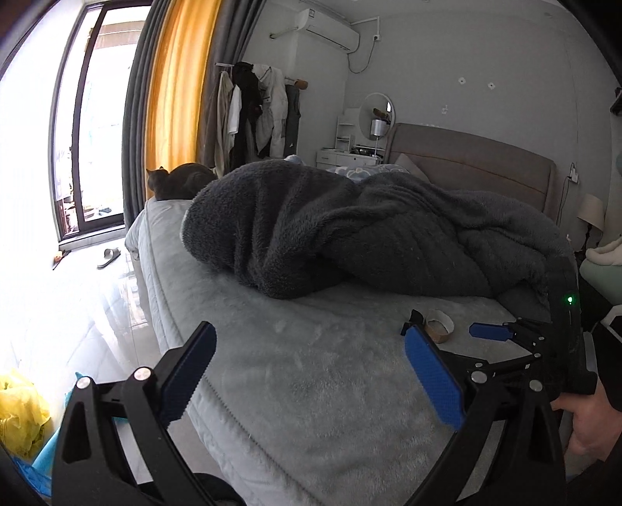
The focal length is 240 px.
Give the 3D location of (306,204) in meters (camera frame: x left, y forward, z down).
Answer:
(0.003, 0.344, -0.077)

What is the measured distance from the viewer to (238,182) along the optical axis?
0.34 m

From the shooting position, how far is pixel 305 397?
195 mm

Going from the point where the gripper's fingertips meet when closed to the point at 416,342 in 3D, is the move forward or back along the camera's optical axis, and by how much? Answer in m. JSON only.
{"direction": "back", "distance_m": 0.032}

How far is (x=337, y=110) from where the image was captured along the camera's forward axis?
2377 mm

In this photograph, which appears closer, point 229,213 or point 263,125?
point 229,213

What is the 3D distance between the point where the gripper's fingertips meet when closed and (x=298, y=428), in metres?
0.12

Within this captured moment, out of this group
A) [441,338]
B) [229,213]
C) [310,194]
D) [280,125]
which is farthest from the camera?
[280,125]

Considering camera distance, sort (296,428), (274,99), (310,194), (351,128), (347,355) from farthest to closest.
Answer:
(351,128), (274,99), (310,194), (347,355), (296,428)

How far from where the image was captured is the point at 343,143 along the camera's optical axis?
8.061 feet

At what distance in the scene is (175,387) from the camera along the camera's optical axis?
0.219 feet

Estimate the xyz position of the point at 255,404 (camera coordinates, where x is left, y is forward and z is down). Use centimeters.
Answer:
(5.0, 18.9, 13.6)

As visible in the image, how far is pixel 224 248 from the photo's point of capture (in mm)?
348

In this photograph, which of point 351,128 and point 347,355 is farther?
point 351,128

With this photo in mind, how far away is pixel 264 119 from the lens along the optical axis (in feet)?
5.64

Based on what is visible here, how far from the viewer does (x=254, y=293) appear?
356 mm

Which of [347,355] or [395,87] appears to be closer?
[347,355]

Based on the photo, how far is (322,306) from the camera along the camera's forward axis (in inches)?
13.68

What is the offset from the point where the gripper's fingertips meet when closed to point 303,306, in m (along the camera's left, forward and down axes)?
(0.007, 0.212, 0.035)

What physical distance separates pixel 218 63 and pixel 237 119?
0.60 metres

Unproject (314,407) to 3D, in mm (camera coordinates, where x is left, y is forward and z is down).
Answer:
(-5, 186, 135)

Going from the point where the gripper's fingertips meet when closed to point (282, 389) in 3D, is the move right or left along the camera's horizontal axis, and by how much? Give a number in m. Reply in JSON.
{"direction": "left", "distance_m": 0.026}

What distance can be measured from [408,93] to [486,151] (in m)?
0.98

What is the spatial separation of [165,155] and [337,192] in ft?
5.30

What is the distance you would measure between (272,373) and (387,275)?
23.4 cm

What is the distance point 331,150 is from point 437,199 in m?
2.17

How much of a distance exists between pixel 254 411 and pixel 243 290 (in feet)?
0.68
